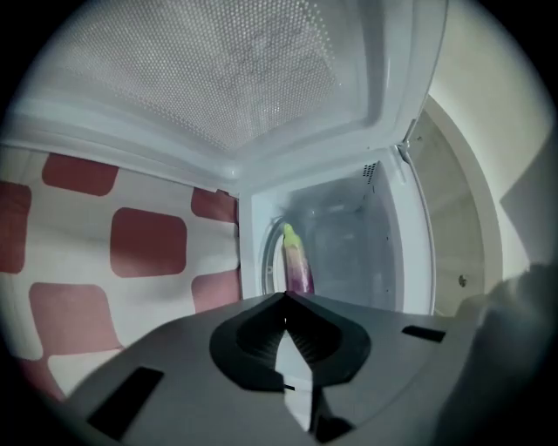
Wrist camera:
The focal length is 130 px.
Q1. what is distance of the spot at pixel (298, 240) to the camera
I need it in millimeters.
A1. The spot at pixel (298, 240) sits about 203 millimeters away.

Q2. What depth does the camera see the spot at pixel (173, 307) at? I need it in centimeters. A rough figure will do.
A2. The spot at pixel (173, 307) sits about 11 centimeters away.

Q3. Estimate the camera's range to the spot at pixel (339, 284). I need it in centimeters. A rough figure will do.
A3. The spot at pixel (339, 284) sits about 33 centimeters away.

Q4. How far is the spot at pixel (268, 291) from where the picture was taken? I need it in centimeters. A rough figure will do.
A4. Around 19 centimeters.

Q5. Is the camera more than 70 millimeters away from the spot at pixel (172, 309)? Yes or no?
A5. Yes

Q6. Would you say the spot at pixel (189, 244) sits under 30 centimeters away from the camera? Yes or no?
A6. Yes

